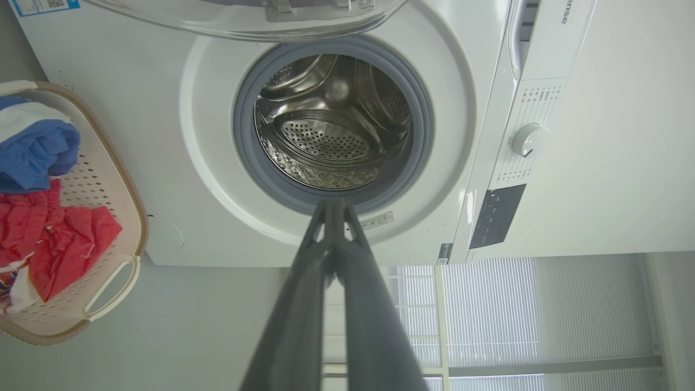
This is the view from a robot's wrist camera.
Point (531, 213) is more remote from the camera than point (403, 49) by one hundred sixty millimetres.
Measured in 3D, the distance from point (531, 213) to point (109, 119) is eight hundred nineteen millimetres.
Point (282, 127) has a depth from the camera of four hundred eighty-seven millimetres.
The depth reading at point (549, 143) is four hundred fifty-seven millimetres.
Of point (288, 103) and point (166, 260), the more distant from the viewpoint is point (166, 260).
